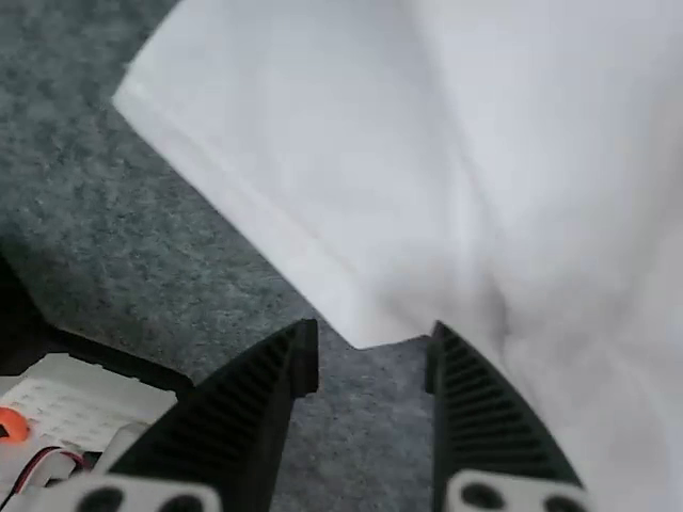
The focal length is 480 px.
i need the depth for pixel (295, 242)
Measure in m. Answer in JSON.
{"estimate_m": 0.160}
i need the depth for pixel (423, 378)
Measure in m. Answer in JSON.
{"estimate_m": 0.186}
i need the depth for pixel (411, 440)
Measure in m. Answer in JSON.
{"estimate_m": 0.206}
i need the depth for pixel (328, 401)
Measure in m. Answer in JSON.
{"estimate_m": 0.200}
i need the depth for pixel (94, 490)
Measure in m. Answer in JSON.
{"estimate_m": 0.070}
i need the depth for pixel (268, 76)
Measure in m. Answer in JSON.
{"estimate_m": 0.133}
